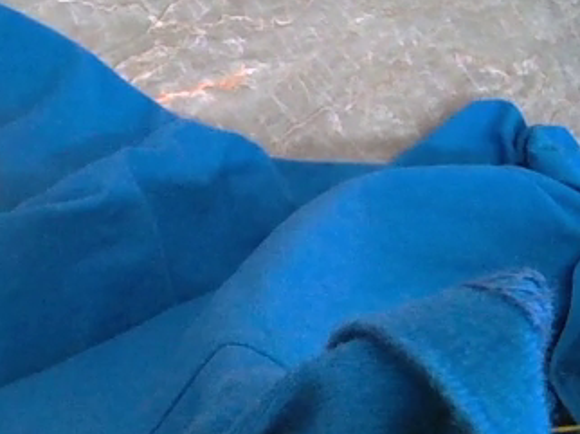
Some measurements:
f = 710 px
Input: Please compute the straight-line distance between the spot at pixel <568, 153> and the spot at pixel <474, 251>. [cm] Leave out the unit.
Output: 11.6
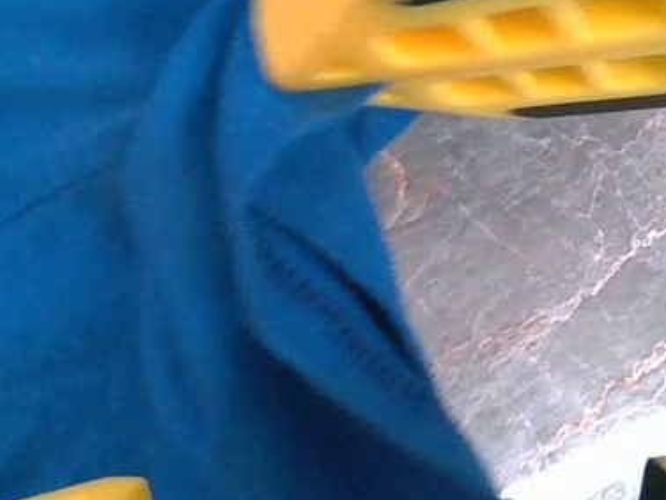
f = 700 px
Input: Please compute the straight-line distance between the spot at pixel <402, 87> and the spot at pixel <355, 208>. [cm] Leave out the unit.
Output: 5.3
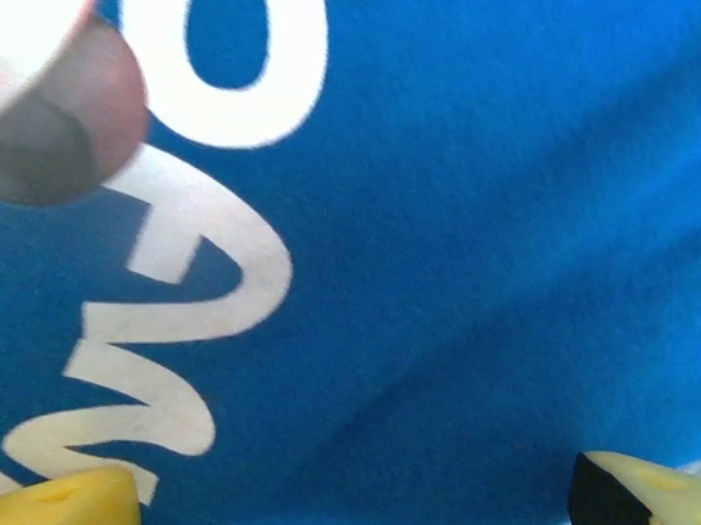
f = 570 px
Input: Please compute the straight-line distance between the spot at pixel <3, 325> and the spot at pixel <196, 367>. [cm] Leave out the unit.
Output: 2.8
